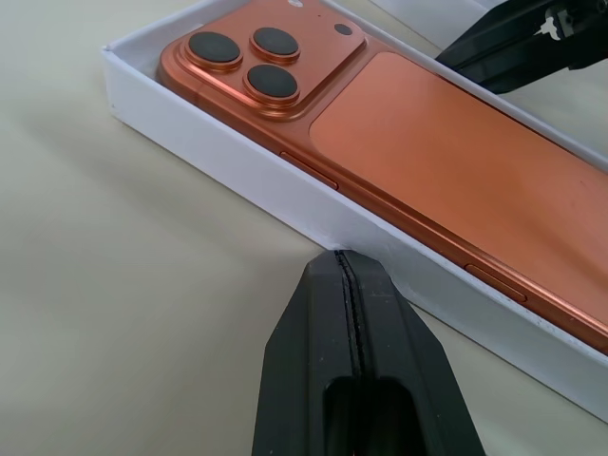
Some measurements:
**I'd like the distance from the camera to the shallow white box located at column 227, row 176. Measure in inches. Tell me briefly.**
Roughly 3.9 inches.

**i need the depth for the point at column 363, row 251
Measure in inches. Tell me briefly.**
Roughly 3.7 inches from the viewpoint.

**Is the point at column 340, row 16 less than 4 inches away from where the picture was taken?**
No

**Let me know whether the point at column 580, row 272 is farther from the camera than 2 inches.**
Yes

